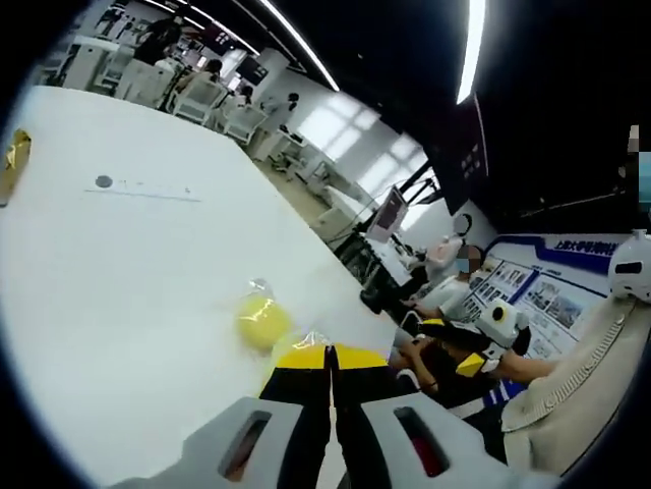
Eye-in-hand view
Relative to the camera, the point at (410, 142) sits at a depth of 442.8 cm.
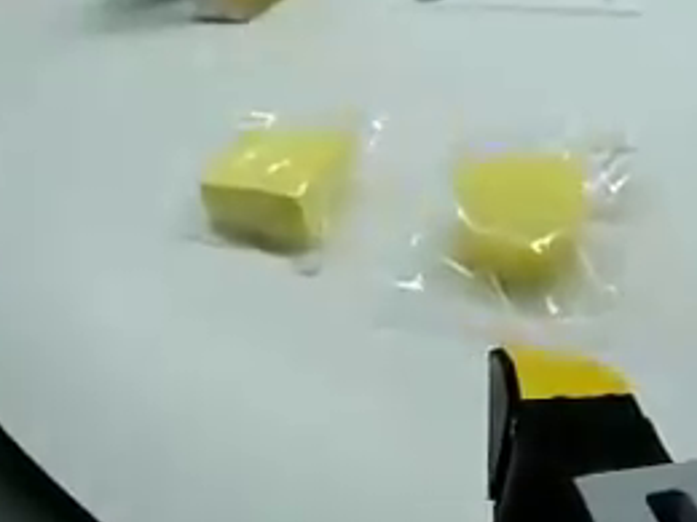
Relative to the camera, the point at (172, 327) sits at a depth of 34.8 cm.
